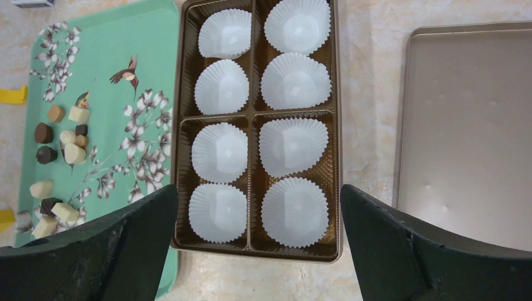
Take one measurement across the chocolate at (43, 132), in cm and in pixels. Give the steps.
Real size ≈ 3.5 cm
Opposite edges: (43, 123), (43, 143)
Size in pixels = 143 − 123 = 20 px
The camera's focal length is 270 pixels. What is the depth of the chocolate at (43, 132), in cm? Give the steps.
Distance from the camera = focal length × real size ÷ size in pixels = 270 × 3.5 ÷ 20 = 47.2 cm
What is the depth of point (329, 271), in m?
0.318
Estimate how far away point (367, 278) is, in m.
0.110
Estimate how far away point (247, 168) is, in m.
0.316
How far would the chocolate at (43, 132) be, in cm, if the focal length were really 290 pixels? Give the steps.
Distance from the camera = focal length × real size ÷ size in pixels = 290 × 3.5 ÷ 20 = 50.8 cm
